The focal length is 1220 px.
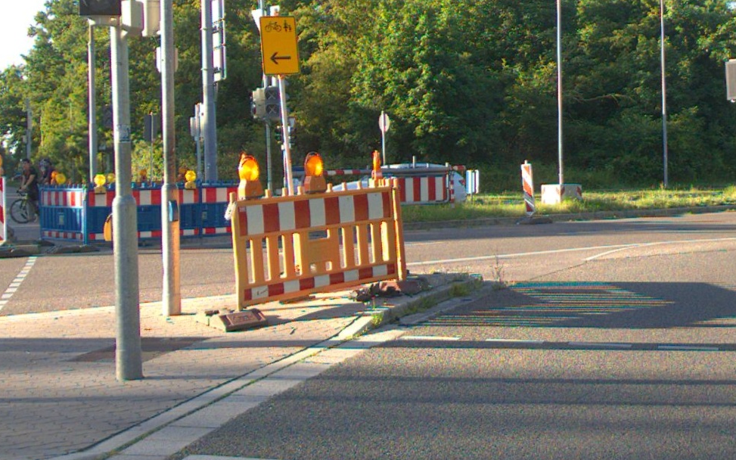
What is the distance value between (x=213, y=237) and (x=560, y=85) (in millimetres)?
40962

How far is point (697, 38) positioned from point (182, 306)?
5732 cm

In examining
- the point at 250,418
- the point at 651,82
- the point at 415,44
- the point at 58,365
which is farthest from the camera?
the point at 651,82

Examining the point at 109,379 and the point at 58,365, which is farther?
the point at 58,365

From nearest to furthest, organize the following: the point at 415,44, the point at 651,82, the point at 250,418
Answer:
the point at 250,418 → the point at 415,44 → the point at 651,82

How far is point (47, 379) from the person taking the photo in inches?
347

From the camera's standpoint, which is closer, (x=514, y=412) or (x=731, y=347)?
(x=514, y=412)

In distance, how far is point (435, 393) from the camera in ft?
26.0

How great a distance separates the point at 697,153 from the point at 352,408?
185 ft

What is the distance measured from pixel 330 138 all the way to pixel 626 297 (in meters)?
48.0

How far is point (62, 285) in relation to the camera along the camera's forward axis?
15.8 meters

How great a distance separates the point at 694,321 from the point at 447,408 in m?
4.17

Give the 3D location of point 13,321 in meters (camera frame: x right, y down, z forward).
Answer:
(-3.30, 0.81, 11.94)

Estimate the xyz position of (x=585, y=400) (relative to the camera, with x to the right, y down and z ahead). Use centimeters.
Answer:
(136, 102, 759)

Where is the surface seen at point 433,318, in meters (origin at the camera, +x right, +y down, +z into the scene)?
(0.60, 0.78, 11.27)

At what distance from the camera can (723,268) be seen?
52.0 ft

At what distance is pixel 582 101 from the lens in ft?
208

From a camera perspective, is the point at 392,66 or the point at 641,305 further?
the point at 392,66

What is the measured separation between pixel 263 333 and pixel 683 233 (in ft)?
46.0

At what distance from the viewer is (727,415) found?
713cm

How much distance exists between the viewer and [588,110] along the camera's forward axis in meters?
70.7

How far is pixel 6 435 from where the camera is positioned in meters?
6.94

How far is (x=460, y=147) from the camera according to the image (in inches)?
2212
